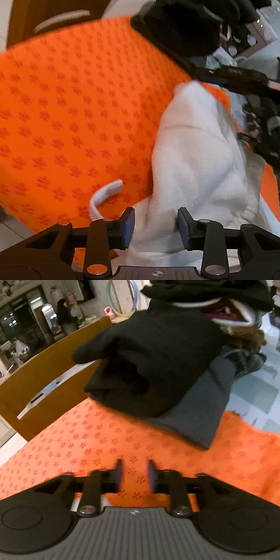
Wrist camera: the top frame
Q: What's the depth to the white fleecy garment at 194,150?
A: 20.6 cm.
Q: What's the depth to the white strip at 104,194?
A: 17.9 cm.
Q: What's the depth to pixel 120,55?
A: 32.0 cm.
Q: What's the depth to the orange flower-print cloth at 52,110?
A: 19.2 cm.
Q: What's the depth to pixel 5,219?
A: 67.1 cm.
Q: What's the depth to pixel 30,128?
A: 16.7 cm.
